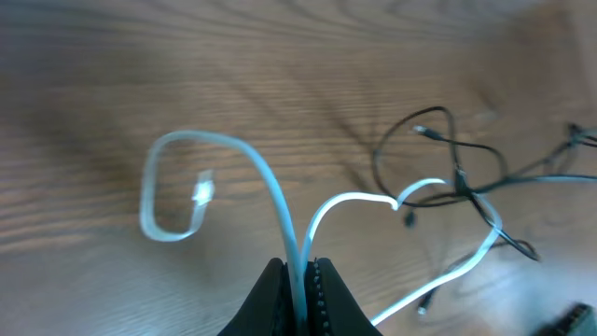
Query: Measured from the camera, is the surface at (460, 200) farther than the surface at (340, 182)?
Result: Yes
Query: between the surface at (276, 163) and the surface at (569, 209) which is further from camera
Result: The surface at (569, 209)
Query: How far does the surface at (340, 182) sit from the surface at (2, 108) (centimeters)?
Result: Approximately 35 centimeters
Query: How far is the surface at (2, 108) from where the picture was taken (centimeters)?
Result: Approximately 26 centimeters
